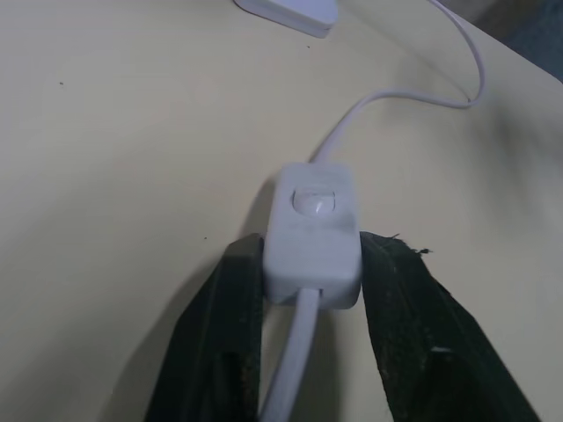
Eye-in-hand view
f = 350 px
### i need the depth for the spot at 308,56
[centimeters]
21.0 centimeters

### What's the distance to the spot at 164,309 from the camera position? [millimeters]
92 millimeters

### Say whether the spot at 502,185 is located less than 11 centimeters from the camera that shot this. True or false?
false

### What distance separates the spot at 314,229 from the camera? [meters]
0.094 meters

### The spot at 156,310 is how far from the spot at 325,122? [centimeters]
11.8 centimeters

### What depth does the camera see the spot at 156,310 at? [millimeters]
91 millimeters

